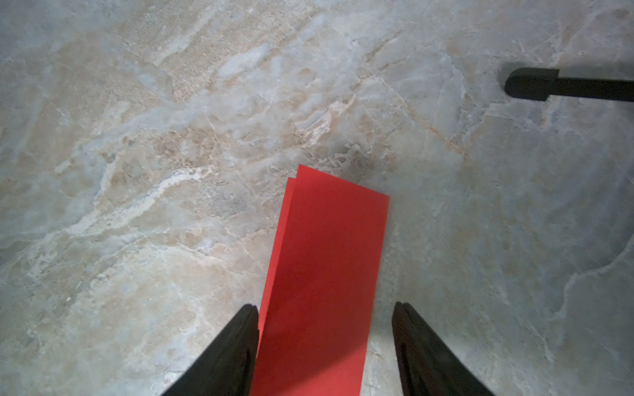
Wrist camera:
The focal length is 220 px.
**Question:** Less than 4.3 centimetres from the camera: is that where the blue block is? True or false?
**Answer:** Not in frame

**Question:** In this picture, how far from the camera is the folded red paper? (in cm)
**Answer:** Roughly 10.5 centimetres

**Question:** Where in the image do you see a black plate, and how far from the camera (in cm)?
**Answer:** Not in frame

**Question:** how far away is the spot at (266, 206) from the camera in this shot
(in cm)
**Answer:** Roughly 13.3 centimetres

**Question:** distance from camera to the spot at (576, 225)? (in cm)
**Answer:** Roughly 12.7 centimetres

